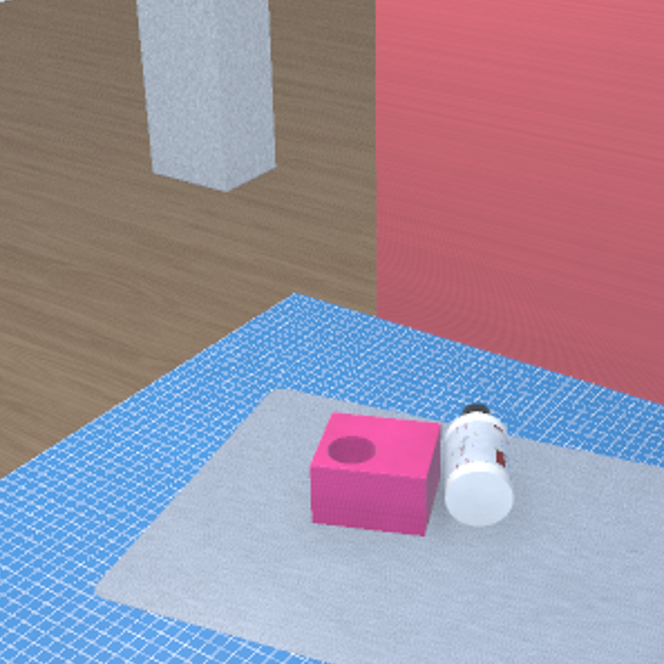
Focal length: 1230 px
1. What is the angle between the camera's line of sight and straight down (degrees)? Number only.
61
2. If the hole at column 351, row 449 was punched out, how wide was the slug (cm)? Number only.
4.5
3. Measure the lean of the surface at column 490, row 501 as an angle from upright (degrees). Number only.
0
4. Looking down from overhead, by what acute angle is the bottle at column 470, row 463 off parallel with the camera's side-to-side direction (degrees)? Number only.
85
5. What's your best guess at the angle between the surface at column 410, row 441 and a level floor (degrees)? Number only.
0
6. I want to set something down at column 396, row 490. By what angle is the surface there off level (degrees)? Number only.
90
